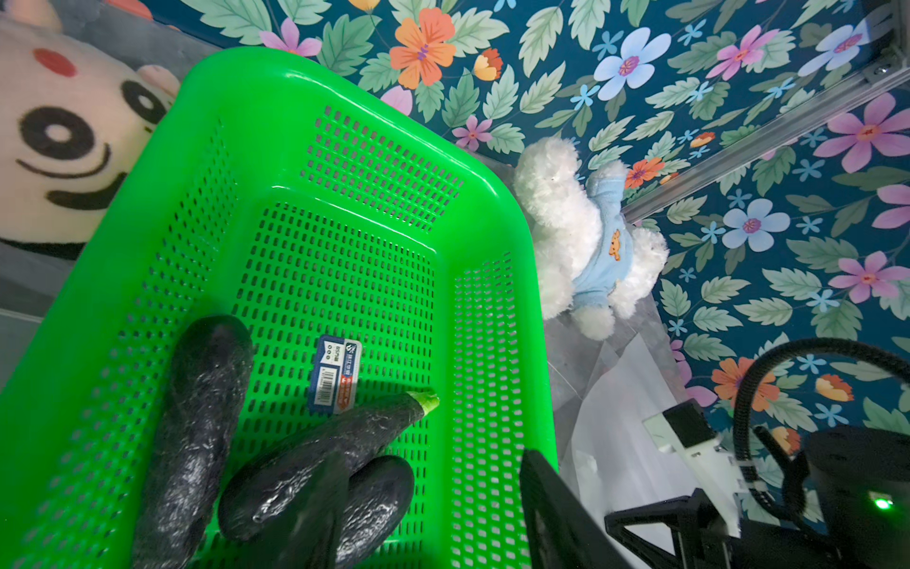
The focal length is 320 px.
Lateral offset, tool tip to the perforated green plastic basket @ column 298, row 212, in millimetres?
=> left by 124
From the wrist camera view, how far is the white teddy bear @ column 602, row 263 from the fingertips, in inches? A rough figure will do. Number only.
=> 15
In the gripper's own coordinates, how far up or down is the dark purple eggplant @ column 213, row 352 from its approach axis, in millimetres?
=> down by 24
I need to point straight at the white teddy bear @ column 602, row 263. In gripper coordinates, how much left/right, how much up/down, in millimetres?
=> right by 209, down by 73
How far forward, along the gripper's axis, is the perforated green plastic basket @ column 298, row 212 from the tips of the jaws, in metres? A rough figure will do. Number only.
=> 0.22
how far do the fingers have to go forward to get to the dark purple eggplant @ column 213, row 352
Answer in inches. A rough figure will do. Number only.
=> 3
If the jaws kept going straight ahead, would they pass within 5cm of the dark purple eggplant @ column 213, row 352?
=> no
